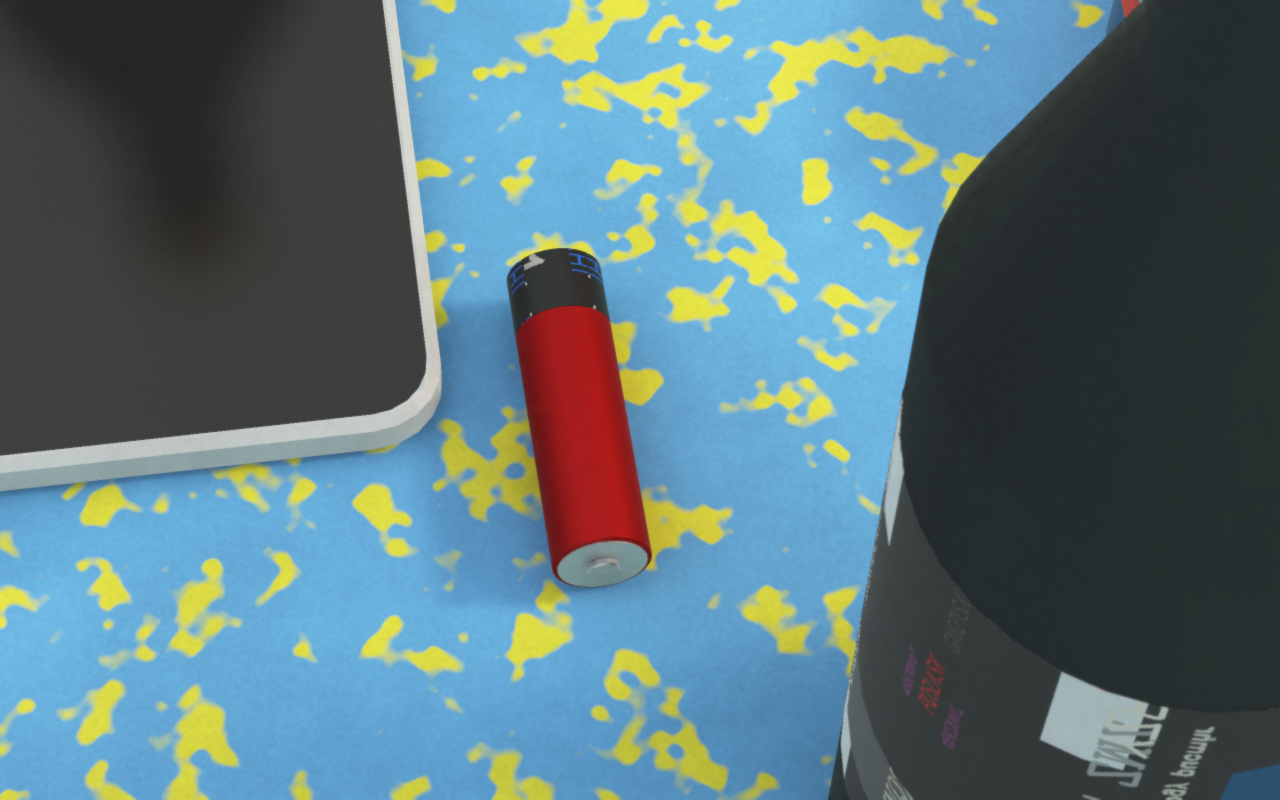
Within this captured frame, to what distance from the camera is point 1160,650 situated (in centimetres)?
27.5

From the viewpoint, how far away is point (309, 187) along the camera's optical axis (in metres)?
0.445

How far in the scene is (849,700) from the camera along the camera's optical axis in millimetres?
353

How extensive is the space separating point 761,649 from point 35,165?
13.4 cm

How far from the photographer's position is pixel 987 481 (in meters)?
0.272

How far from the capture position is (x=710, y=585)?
42.0 centimetres

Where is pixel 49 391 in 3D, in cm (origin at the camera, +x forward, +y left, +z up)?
(42.5, 8.6, 0.1)

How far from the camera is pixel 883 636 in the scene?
321mm

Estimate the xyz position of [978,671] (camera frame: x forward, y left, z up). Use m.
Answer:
(0.298, -0.034, -0.028)

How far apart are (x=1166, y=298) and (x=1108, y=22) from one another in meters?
0.226

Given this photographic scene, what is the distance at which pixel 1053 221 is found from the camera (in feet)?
0.845

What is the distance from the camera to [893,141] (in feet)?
1.516

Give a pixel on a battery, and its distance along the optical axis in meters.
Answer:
[578, 419], 0.418 meters

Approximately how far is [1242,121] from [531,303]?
207 mm

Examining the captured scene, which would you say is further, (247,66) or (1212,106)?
(247,66)

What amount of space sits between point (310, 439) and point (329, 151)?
0.050m

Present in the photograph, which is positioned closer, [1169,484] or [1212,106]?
[1212,106]

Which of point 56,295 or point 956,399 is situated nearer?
point 956,399
